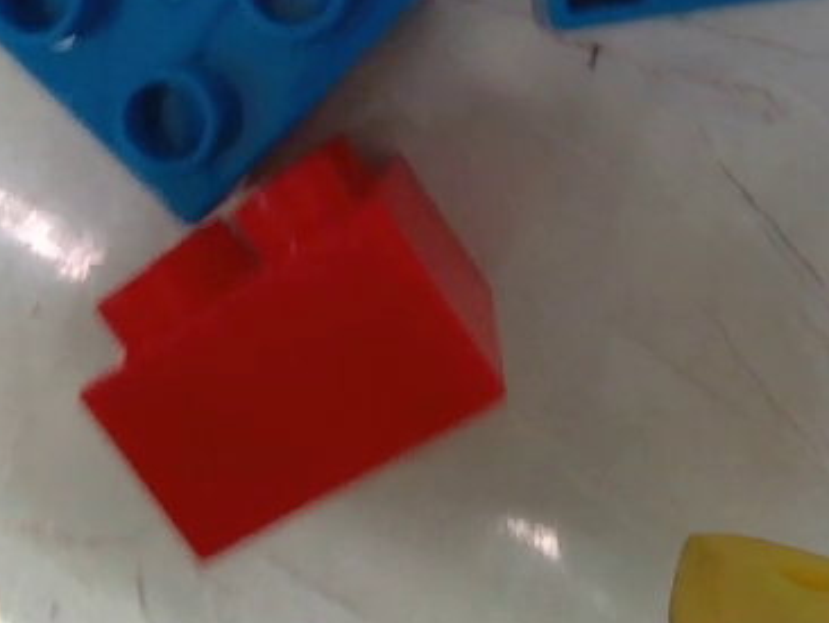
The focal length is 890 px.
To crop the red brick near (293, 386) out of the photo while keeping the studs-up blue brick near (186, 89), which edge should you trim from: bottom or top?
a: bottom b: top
a
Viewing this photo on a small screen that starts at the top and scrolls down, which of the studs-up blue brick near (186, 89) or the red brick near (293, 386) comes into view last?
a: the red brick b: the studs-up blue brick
a
